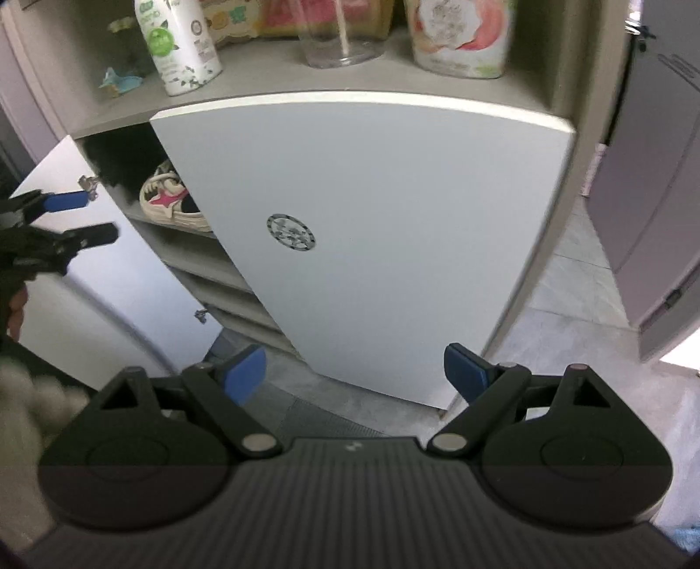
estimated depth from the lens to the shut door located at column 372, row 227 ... 12.4 in
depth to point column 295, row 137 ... 10.0 in
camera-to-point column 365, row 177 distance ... 10.5 in
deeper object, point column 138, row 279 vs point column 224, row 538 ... Point column 138, row 279
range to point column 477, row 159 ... 8.4 in
